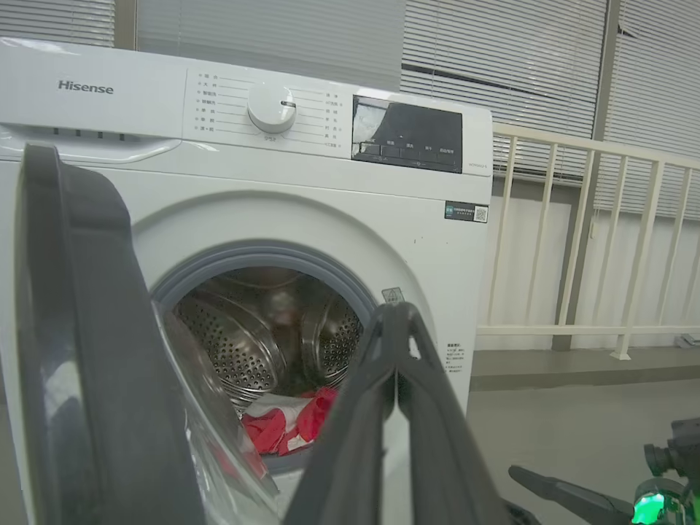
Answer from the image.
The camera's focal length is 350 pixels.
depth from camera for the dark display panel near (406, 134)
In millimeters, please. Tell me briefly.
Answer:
The camera sees the dark display panel near (406, 134) at a depth of 452mm.
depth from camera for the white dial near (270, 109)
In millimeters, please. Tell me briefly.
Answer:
The camera sees the white dial near (270, 109) at a depth of 396mm.
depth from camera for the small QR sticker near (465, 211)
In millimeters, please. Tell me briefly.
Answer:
The camera sees the small QR sticker near (465, 211) at a depth of 491mm.
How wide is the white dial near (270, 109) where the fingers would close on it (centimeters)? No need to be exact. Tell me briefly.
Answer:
The width across the white dial near (270, 109) works out to 5cm.
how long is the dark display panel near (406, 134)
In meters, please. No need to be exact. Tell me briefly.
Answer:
The true length of the dark display panel near (406, 134), not its pixel size, is 0.15m.
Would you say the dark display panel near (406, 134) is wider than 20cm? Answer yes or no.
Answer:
no
